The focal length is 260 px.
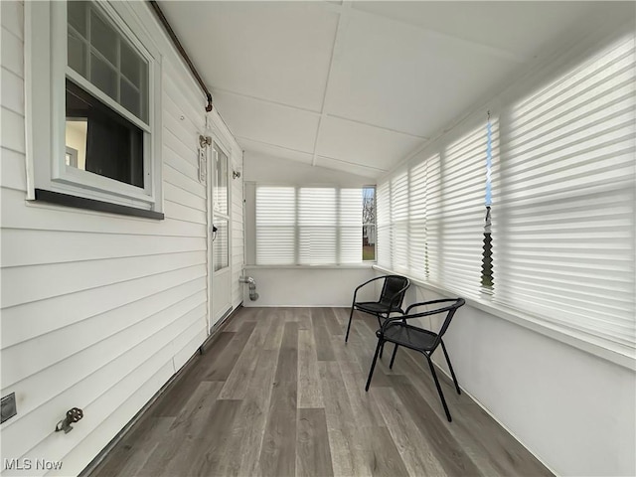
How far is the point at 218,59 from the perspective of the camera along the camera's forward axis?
2.16m

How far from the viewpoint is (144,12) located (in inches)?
64.4

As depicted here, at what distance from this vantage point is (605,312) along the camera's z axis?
111 centimetres

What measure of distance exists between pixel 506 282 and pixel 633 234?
69 cm

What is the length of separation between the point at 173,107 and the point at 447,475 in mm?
2949

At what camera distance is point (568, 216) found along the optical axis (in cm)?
125

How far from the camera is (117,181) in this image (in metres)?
1.46

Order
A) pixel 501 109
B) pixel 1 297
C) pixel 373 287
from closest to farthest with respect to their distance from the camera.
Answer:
1. pixel 1 297
2. pixel 501 109
3. pixel 373 287

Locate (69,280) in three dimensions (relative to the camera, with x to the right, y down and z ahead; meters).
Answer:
(-1.09, 0.18, 1.14)

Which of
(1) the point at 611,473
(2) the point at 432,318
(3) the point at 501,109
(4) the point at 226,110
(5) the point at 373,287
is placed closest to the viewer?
(1) the point at 611,473

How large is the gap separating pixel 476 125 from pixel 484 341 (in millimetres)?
1551

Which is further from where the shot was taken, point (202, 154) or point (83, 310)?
point (202, 154)

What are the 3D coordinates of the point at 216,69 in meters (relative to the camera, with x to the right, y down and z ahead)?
(-0.91, -1.51, 2.32)

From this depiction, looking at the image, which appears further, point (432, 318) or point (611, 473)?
point (432, 318)

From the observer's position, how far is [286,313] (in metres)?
4.05

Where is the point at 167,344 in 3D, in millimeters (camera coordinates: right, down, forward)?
(-1129, 793, 1948)

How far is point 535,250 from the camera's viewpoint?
4.66 ft

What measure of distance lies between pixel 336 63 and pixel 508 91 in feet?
3.75

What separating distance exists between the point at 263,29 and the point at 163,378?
2.52 meters

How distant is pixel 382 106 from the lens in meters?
2.26

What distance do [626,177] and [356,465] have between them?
1757mm

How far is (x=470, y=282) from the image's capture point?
6.48 feet

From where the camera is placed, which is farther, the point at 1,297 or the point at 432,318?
the point at 432,318
